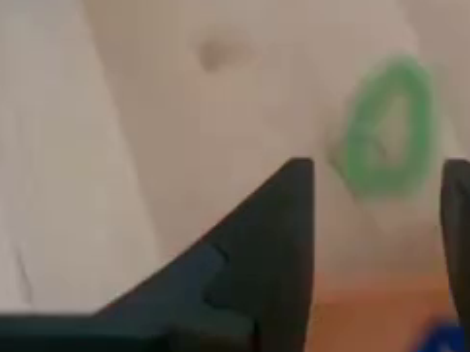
What would you say the width of the green keychain near 387,125 is?
41 mm.
What's the distance from my viewpoint to the green keychain near 387,125?
277 mm.
